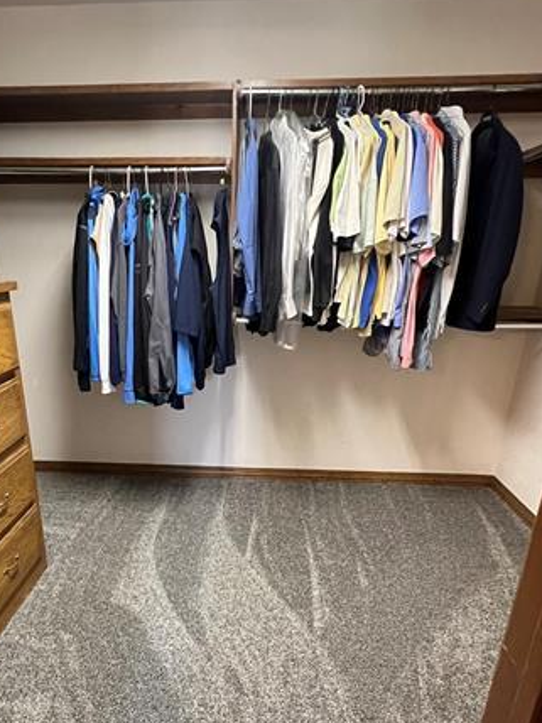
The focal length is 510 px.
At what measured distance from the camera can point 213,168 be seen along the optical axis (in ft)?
8.12

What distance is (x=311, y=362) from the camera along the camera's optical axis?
2900 mm

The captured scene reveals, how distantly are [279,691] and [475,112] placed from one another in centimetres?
261

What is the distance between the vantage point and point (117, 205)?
7.90ft

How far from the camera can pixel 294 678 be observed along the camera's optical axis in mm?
1509

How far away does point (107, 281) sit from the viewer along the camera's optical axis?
235cm

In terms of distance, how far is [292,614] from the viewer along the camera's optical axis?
1821mm

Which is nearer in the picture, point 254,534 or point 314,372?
point 254,534

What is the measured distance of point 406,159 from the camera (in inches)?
88.8

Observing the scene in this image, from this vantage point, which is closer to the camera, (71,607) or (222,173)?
(71,607)

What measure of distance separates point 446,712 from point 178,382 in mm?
1671

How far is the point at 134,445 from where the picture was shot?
2.98 m

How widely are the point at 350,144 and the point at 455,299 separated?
791mm

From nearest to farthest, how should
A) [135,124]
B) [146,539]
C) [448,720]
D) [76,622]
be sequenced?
[448,720]
[76,622]
[146,539]
[135,124]

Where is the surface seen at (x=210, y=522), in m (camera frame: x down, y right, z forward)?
(0.84, -0.32, 2.47)

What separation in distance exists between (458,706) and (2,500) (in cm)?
166

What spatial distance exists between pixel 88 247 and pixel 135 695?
1.85m

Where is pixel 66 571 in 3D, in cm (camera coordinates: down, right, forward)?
(92, -89, 199)

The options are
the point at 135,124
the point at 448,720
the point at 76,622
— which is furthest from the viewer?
the point at 135,124

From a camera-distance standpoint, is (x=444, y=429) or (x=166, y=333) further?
(x=444, y=429)

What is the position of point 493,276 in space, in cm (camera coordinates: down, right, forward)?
(-31, 91, 235)

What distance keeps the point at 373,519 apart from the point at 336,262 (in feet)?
4.17

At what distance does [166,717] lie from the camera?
4.32 feet
